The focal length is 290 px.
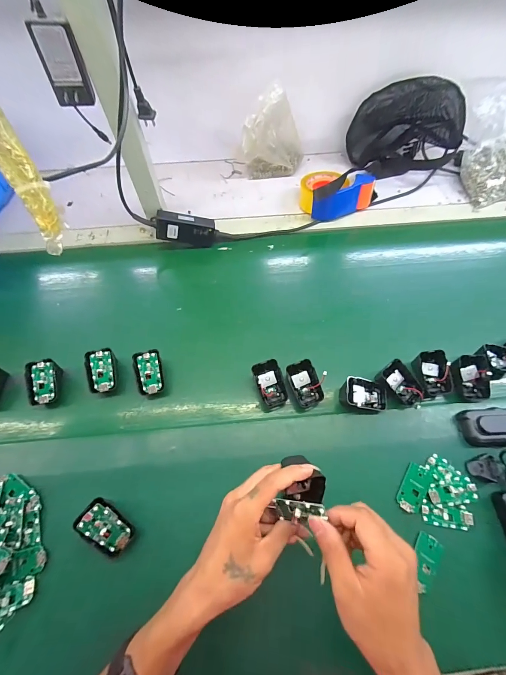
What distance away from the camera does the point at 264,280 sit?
595mm

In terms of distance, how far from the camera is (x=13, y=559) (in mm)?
364

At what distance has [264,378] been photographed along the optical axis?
1.517 ft

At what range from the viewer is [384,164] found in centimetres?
75.0

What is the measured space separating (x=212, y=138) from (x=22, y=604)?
3.120 feet

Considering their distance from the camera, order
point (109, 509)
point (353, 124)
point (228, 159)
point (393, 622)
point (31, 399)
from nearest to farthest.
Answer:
1. point (393, 622)
2. point (109, 509)
3. point (31, 399)
4. point (353, 124)
5. point (228, 159)

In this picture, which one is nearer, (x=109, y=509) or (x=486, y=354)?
(x=109, y=509)

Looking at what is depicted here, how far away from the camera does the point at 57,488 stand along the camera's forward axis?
16.00 inches

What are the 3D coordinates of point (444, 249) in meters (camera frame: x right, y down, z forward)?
(0.412, -0.189, 0.625)

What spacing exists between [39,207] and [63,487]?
39.8cm

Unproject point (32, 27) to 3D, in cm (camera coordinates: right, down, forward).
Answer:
(-26.1, -36.7, 34.4)

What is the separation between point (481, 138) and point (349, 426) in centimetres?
73.2

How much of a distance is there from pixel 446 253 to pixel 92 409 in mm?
748

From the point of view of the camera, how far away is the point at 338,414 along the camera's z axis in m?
0.461

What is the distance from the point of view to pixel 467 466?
0.418 metres

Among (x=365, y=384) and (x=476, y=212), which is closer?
(x=365, y=384)

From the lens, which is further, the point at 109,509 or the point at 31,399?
the point at 31,399

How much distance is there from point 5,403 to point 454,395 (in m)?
0.735

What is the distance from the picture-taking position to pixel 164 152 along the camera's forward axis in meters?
0.704

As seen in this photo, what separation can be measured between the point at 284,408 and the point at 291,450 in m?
0.066

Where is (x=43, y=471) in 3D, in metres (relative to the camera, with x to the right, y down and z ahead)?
(-0.302, 0.193, 0.420)

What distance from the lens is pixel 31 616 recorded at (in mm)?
351

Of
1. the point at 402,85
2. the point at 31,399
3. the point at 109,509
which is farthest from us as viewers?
the point at 402,85
